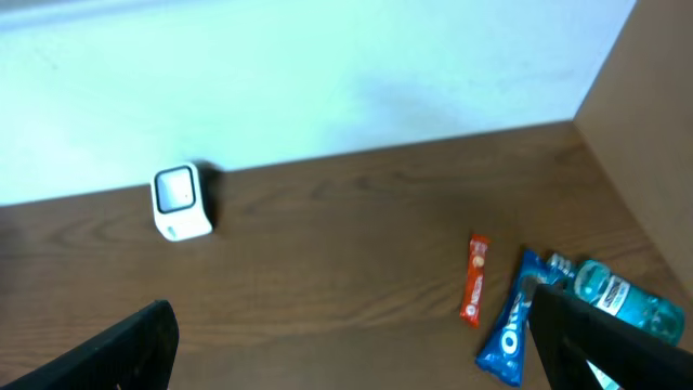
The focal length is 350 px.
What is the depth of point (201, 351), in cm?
55.4
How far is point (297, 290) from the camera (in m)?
0.592
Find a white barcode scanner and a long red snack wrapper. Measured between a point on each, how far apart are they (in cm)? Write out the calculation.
White barcode scanner: at (181, 218), depth: about 61.9 cm
Long red snack wrapper: at (480, 242), depth: about 59.7 cm
Difference across the image: about 52.1 cm
Depth difference = 61.9 - 59.7 = 2.2 cm
Distance = sqrt(difference across the image^2 + depth difference^2) = sqrt(52.1^2 + 2.2^2) = 52.1 cm
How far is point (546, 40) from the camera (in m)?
0.569
